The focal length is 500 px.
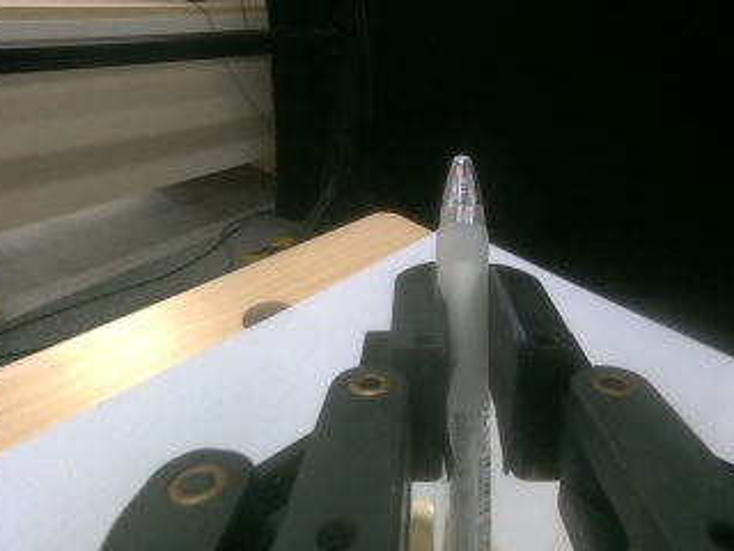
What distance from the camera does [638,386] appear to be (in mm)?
67

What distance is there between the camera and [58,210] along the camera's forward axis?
4.520 ft

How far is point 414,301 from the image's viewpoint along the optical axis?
0.091m

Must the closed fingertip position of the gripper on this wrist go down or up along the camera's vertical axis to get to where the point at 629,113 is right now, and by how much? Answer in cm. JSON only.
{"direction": "up", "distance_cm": 27.4}

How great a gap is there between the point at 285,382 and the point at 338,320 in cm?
8.1

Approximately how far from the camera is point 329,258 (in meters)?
0.553

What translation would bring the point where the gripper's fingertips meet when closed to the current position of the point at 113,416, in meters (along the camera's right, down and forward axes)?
(-0.185, 0.085, 0.227)

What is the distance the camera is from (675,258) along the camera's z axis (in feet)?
2.587

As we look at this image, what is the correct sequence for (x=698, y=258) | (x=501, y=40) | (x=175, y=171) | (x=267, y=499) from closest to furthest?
(x=267, y=499)
(x=698, y=258)
(x=501, y=40)
(x=175, y=171)

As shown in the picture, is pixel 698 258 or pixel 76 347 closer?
pixel 76 347

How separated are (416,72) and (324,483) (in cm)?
124.2

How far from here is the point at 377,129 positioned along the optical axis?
4.490ft

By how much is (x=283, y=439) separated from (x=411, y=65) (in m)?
1.064

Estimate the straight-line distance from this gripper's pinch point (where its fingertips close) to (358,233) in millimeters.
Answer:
495

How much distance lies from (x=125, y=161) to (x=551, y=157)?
3.830ft

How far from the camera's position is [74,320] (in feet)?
4.550

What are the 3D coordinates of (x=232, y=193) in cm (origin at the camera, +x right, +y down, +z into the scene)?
(-53.1, -32.6, 204.6)

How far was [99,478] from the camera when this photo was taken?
301 mm

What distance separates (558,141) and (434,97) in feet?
1.178

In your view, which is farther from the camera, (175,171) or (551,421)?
(175,171)

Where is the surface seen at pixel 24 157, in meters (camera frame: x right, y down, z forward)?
(-0.821, -0.285, 1.269)

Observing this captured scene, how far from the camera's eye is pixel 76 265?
1589mm

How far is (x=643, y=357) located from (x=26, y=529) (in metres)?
0.446

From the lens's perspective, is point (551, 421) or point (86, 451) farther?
point (86, 451)

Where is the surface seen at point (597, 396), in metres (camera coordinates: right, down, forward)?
(0.032, 0.017, 0.066)

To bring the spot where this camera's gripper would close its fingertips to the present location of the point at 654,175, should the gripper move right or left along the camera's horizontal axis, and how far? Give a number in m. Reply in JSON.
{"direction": "right", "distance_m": 0.455}

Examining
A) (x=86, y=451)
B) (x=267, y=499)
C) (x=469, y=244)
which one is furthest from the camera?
(x=86, y=451)
